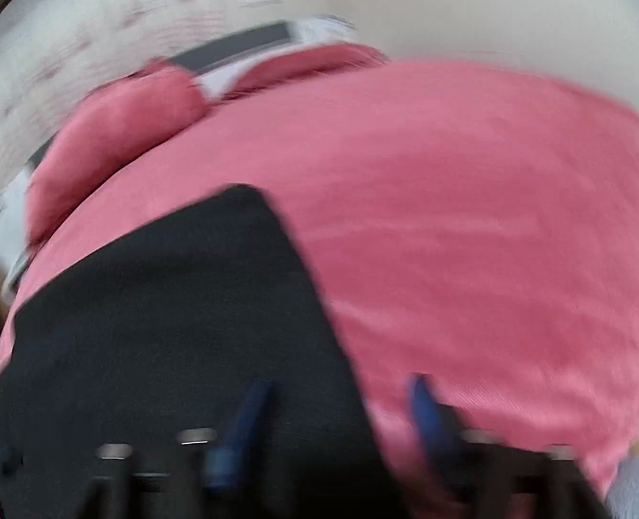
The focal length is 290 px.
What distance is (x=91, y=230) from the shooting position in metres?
0.429

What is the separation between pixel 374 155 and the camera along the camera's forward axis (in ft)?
0.898

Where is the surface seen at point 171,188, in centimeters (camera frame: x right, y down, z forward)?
(-21.9, -11.1, 38.8)

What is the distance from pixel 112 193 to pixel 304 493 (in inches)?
30.16

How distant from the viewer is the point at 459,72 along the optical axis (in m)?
0.660

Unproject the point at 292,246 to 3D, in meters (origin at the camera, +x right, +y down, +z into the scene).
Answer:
(-0.017, -0.009, 0.187)

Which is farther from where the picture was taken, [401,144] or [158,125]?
[158,125]

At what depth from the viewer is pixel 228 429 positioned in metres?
0.071

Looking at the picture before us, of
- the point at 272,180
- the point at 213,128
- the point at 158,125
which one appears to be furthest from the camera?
the point at 158,125

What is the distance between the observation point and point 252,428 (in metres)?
0.076

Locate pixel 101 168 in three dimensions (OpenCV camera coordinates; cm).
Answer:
(-78.7, -35.9, 81.1)

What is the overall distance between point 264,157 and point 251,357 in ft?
0.921

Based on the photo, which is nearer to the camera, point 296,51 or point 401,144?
point 401,144

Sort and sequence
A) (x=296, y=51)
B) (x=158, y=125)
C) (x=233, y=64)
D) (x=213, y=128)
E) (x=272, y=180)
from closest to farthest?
(x=272, y=180) → (x=213, y=128) → (x=158, y=125) → (x=296, y=51) → (x=233, y=64)

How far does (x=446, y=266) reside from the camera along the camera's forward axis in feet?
0.496

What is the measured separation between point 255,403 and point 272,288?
0.076 m

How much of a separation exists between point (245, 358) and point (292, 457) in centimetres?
5.1

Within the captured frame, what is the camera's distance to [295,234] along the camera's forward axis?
8.00 inches

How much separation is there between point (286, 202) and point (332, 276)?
0.331ft

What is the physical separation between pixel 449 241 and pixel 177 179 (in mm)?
408

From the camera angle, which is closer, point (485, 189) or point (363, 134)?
point (485, 189)

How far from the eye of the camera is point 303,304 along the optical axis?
148mm

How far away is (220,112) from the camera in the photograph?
93.2 cm
